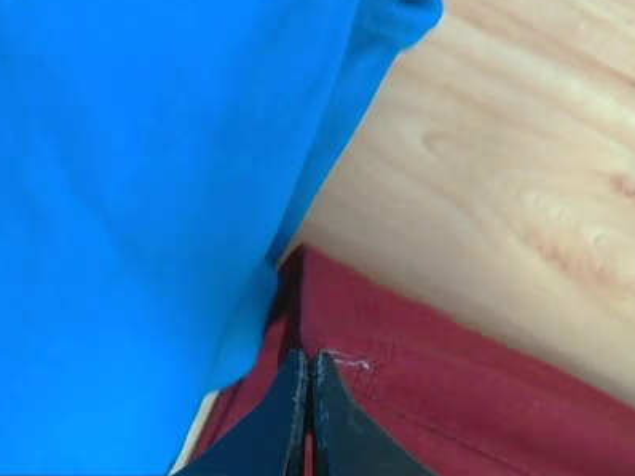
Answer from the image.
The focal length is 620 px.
Please compare pixel (370,82) and pixel (58,401) and say which is nearer to the camera.
Answer:
pixel (58,401)
Which is nearer to us in this shot, pixel (82,56) or pixel (501,26)?
Answer:
pixel (82,56)
Given pixel (489,462) and pixel (331,69), return the one closer to the camera.
Answer:
pixel (331,69)
What's the camera's distance to pixel (163,323), in centimetres? Just the number.
Answer:
16.7
what's the real distance pixel (163,323) to pixel (489,462)
Give it in centimetres. Just the number.
Answer:
15.3
